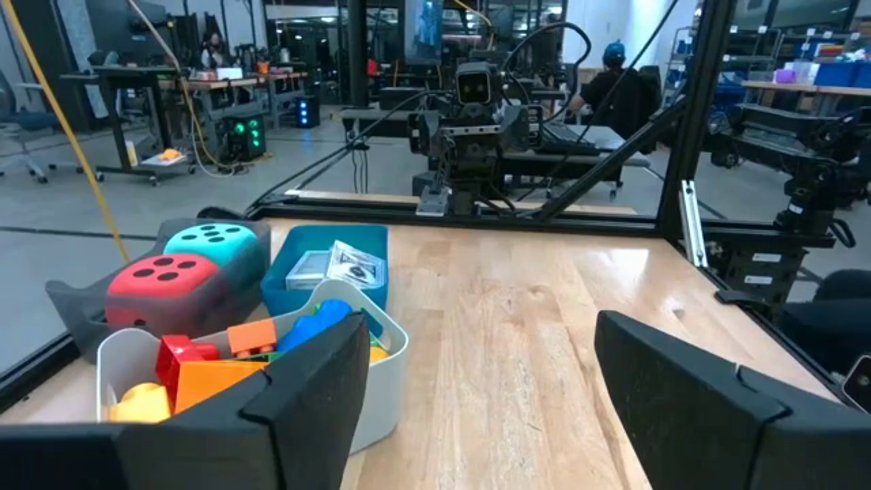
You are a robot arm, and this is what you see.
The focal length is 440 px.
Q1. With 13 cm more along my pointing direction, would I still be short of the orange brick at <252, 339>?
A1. yes

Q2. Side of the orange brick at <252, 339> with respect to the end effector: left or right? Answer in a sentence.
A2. It's left for the orange brick at <252, 339>.

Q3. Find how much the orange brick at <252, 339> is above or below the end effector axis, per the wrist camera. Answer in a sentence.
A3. I'd say 12.1 cm down.

